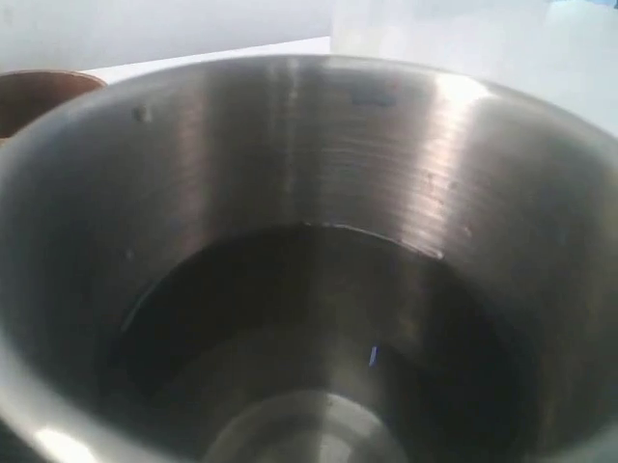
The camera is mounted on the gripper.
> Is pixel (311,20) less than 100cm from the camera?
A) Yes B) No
A) Yes
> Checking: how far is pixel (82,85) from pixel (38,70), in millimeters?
18mm
